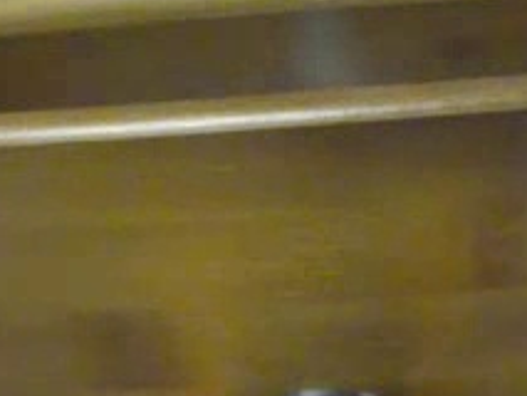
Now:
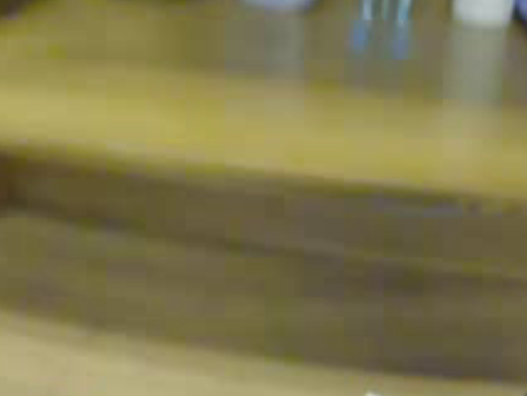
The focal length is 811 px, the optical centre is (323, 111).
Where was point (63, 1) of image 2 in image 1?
out of view
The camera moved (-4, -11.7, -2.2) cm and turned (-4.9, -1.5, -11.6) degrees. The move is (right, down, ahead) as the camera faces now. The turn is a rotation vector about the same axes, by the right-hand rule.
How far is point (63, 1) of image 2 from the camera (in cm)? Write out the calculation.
In image 1: out of view, so can't triangulate
Estimated depth ~ 55.9 cm
